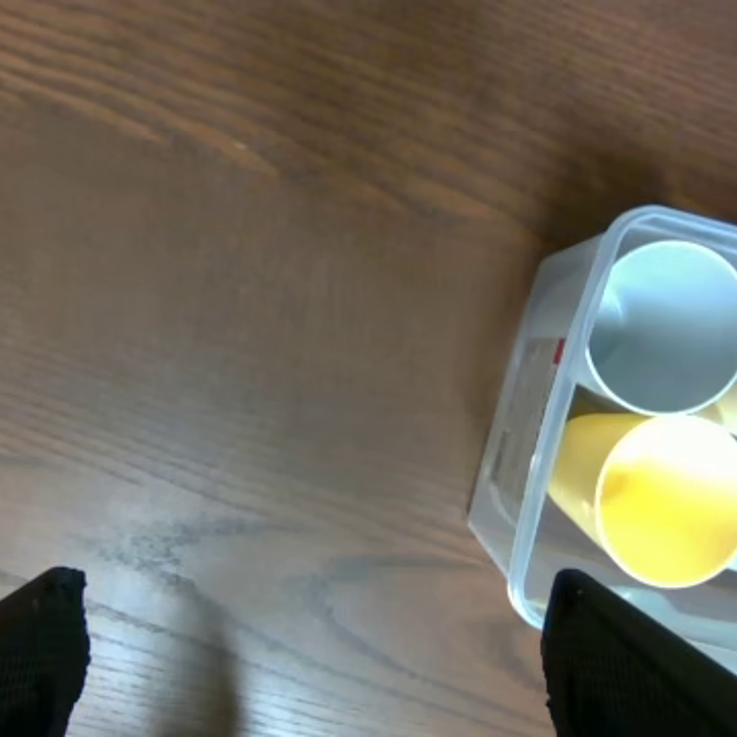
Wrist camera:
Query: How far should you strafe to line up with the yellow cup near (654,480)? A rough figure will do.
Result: About 0.17 metres right.
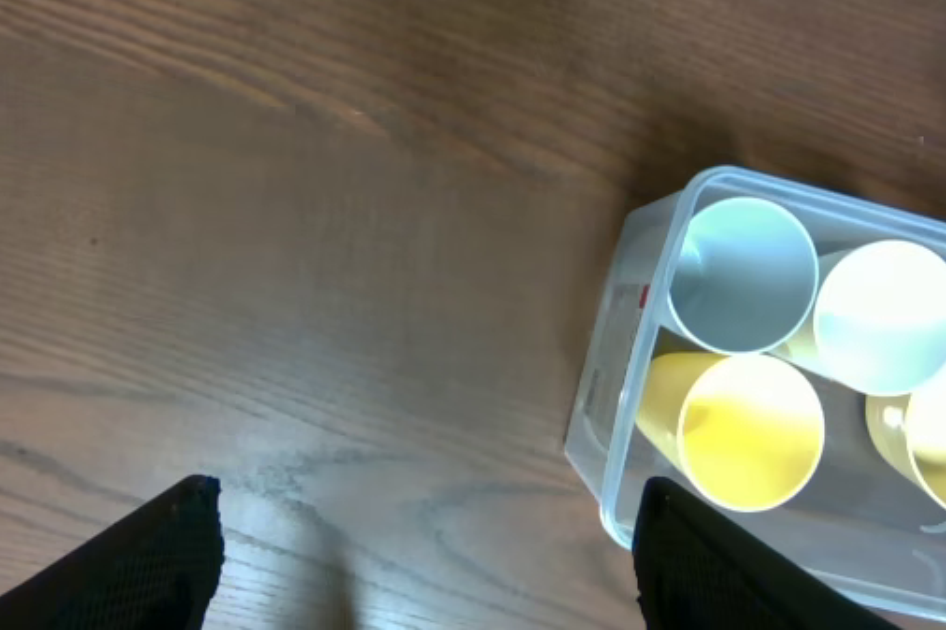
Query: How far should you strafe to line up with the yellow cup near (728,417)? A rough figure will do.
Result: About 0.17 metres right.
